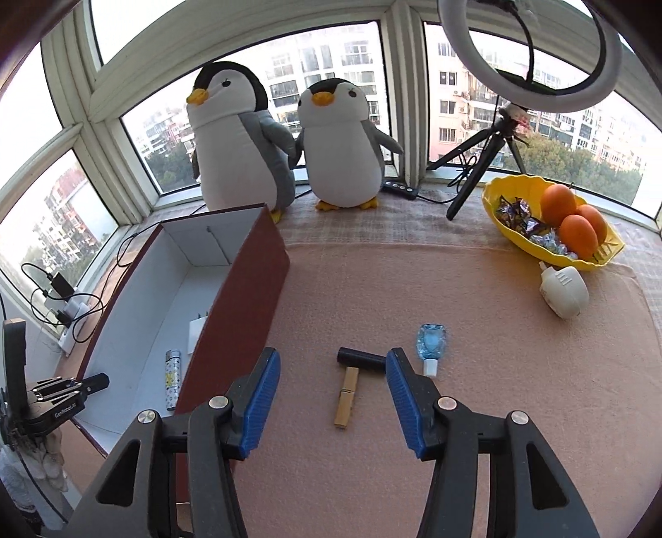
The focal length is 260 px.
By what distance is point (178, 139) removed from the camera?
455mm

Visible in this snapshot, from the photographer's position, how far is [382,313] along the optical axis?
0.926 feet

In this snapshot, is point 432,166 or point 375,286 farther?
point 432,166

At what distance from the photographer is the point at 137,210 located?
0.56m

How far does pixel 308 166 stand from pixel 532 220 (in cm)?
37.4

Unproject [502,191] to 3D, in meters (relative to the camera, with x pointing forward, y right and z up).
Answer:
(0.339, 0.288, 0.162)

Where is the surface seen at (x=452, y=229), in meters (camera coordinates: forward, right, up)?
(0.349, 0.181, 0.089)

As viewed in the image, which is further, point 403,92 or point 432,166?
point 432,166

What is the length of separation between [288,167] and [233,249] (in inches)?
6.63

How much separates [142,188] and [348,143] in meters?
0.59

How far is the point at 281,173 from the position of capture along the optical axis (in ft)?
1.27

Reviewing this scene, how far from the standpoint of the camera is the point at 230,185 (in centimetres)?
37.6

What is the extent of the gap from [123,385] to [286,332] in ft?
0.81

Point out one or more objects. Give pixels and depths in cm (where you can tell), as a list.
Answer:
- white gadget (564,292)
- small clear blue bottle (431,346)
- yellow fruit bowl (503,211): 29.8 cm
- wooden clothespin (348,397): 22.1 cm
- black cylinder (361,359): 23.9 cm

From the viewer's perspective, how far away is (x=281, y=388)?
247 millimetres

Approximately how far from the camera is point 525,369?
0.679ft

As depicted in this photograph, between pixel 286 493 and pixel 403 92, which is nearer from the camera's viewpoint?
pixel 286 493

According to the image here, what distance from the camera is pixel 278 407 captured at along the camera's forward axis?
0.23 meters
